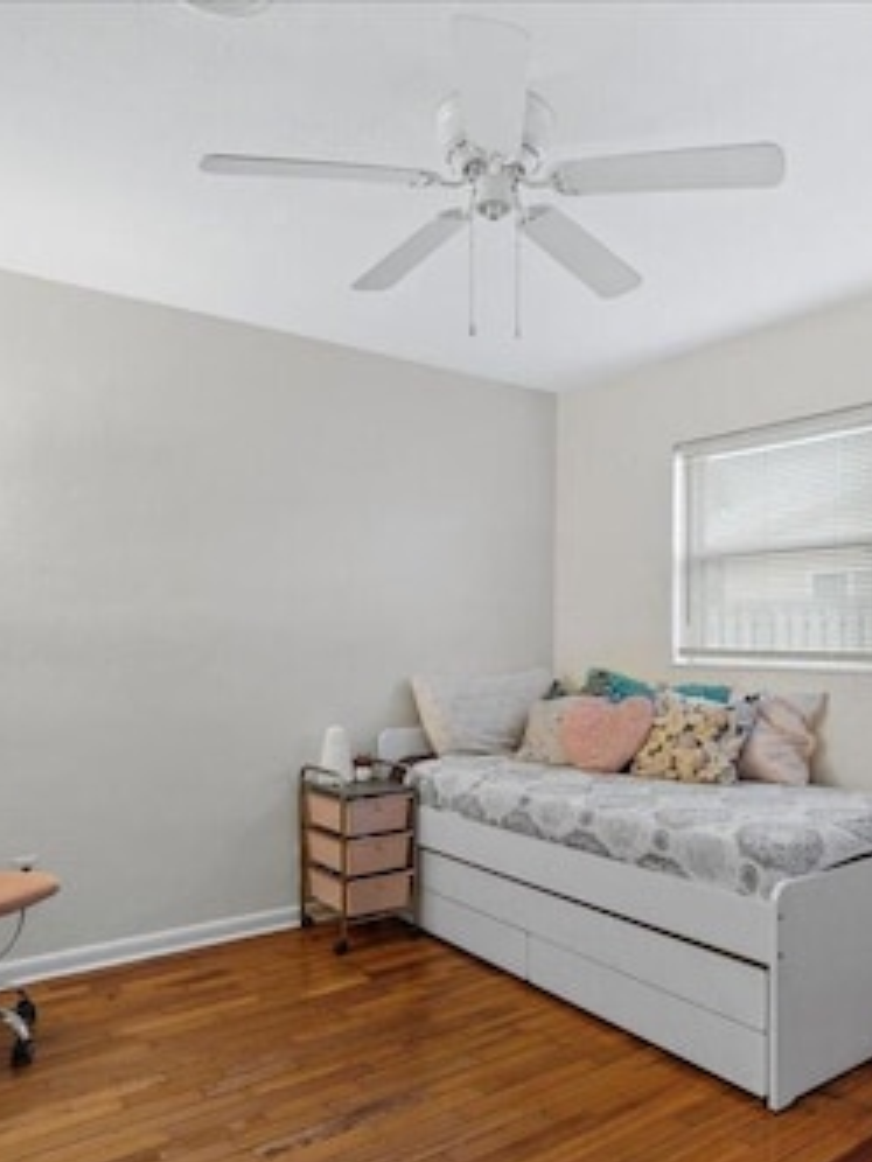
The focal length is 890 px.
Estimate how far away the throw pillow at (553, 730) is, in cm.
379.6
